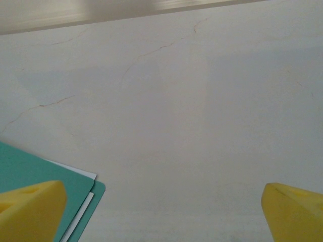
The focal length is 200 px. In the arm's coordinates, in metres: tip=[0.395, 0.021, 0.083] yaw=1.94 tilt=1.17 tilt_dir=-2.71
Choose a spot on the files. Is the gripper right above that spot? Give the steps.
Files: pixel (76, 171)
Going straight down, the gripper lands at: (176, 226)
Gap right in the picture ~ -0.093 m
Gap up in the picture ~ 0.050 m
Picture right, in the arm's axes = (cos(yaw), sin(yaw)) = (cos(1.94), sin(1.94)) = (-0.361, 0.933)
Picture up, in the arm's axes = (-sin(yaw), cos(yaw)) = (-0.933, -0.361)
Move = gap right * picture right + gap up * picture up = -0.093 * (-0.361, 0.933) + 0.050 * (-0.933, -0.361) = (-0.013, -0.105) m
Goal = tip + move = (0.395, 0.021) + (-0.013, -0.105) = (0.382, -0.084) m
Length of the move = sqrt((-0.013)**2 + (-0.105)**2) = 0.106 m
Lined up (within 0.02 m)? 0.106 >= 0.02, so no
